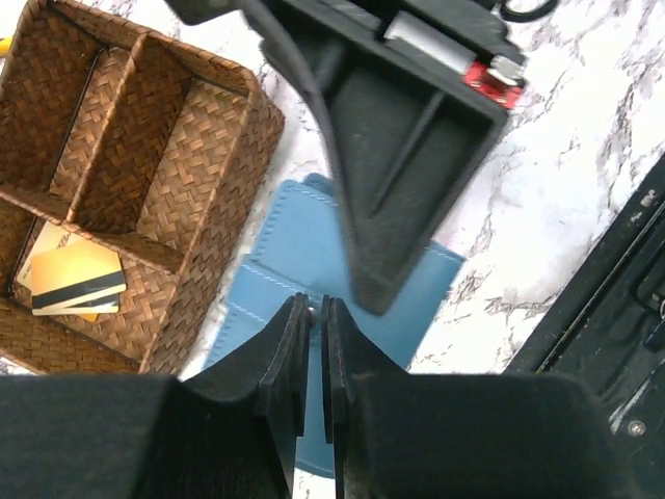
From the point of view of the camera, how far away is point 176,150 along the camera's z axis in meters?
0.36

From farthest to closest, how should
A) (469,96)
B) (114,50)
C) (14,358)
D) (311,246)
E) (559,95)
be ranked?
(114,50) → (559,95) → (14,358) → (311,246) → (469,96)

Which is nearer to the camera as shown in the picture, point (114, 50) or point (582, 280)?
point (582, 280)

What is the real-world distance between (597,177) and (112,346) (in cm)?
44.1

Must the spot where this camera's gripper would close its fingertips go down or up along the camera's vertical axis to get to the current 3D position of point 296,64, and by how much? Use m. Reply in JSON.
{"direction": "up", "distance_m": 0.082}

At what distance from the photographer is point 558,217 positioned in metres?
0.32

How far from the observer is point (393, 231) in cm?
14.7

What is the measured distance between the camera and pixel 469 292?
0.33m

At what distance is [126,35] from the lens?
1.026 ft

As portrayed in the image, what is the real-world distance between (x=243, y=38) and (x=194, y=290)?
0.732 feet

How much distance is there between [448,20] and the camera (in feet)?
0.41

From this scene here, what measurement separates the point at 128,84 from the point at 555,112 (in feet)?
1.07

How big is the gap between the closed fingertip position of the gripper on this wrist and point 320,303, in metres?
0.007

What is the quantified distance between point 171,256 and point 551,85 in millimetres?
337

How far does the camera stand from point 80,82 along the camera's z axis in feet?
1.19

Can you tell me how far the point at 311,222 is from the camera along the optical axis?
0.16m

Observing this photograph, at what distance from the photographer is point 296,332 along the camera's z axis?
0.12 meters

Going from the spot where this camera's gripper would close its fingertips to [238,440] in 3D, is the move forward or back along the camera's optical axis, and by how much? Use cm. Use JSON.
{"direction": "back", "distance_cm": 8.8}

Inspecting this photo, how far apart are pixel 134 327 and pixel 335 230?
29.0 cm

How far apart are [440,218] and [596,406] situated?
11.3 centimetres

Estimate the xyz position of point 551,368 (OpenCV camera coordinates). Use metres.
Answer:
(0.175, 0.092, 0.328)

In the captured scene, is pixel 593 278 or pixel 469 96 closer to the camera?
pixel 469 96

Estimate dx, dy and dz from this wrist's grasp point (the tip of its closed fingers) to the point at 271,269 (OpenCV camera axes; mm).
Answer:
(-18, -13, 8)

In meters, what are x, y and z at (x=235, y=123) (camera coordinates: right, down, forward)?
(-0.088, -0.115, 0.355)

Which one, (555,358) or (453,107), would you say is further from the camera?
(555,358)

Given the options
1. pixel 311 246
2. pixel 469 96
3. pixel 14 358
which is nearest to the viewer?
pixel 469 96

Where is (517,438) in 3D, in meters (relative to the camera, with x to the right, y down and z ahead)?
(0.014, 0.014, 0.031)
